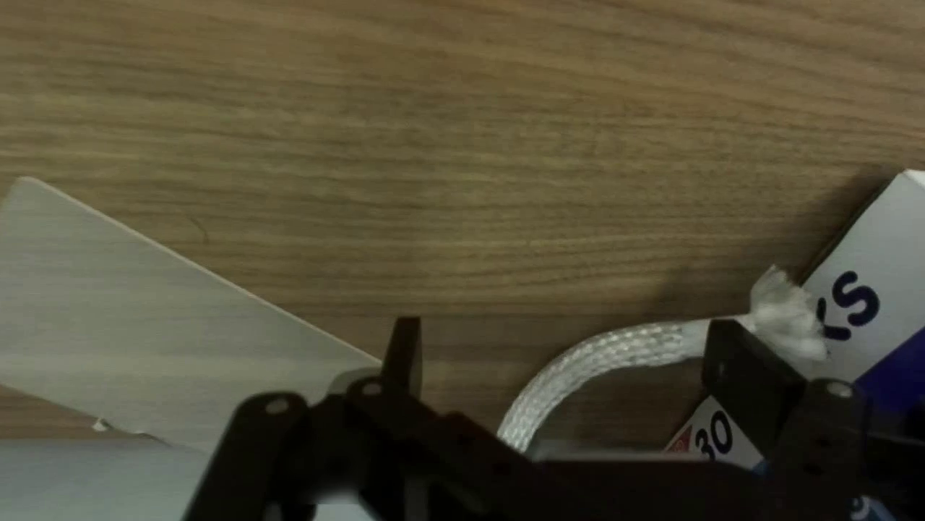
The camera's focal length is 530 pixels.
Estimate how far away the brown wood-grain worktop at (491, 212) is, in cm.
15.8
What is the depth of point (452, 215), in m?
0.16
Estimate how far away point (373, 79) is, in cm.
12.8
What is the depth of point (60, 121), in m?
0.13
